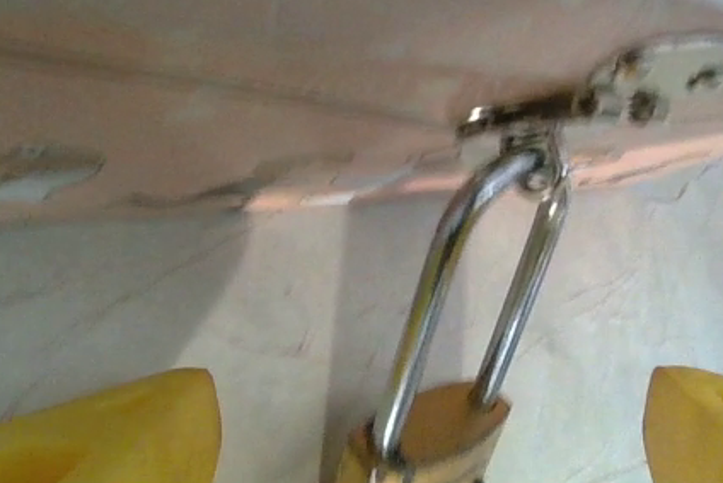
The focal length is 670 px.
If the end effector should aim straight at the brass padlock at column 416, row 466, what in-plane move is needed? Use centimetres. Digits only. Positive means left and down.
[0.2, 0.7]
